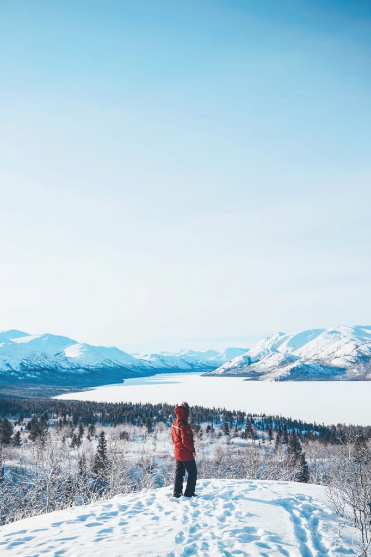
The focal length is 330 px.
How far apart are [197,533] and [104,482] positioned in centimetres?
5840

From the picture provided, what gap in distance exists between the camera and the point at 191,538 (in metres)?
8.14

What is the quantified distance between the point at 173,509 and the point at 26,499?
177 ft

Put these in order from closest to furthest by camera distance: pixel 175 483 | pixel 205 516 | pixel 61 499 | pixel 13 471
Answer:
pixel 205 516 < pixel 175 483 < pixel 61 499 < pixel 13 471

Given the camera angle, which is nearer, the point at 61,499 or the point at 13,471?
the point at 61,499

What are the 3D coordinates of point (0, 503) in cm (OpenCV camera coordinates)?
(-1690, 2064, 3055)

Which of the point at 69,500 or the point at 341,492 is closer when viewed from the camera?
the point at 341,492

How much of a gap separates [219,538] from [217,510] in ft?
6.84

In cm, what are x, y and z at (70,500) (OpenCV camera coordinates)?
(-1207, 2337, 3519)

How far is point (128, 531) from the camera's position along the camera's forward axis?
859 centimetres

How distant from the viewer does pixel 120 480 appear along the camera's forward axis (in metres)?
32.2

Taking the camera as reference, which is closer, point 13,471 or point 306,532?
point 306,532

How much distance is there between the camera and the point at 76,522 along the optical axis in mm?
9055

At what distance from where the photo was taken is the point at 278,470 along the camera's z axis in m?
47.3

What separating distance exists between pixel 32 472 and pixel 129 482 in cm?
1793

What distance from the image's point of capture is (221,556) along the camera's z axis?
730 cm

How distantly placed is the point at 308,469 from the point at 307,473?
5.22 m

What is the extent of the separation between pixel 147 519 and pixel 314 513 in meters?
4.99

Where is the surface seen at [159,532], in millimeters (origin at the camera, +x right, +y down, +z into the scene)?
(-671, 6452, 8484)

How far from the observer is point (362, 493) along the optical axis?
8.93 metres

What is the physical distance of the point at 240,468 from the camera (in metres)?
63.1

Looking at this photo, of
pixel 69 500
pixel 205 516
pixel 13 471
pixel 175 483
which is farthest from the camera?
pixel 13 471

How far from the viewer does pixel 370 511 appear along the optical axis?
851cm
